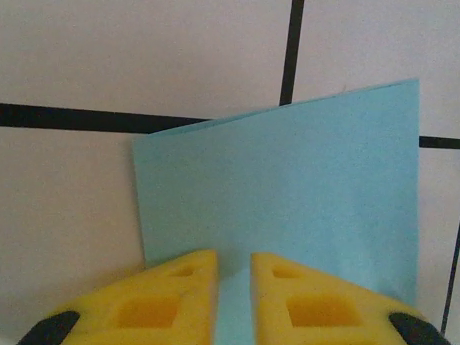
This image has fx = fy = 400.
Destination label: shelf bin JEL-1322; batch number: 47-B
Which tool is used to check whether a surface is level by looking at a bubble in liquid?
A spirit level

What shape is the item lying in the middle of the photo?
Four-sided, with a slanted top edge

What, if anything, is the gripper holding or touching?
The gripper has nothing gripped between its fingers, though they are over the blue sheet and may be touching it.

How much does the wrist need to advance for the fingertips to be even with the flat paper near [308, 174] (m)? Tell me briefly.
Close to 0.022m.

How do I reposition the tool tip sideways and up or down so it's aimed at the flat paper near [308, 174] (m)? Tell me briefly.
Move the gripper 0.021m to the right and 0.013m up.

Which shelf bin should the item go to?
The item should go to shelf bin JEL-1322.

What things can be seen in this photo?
A light blue folded sheet, a pale surface with black lines across it, and two yellow gripper fingers with dark parts at their outer sides.

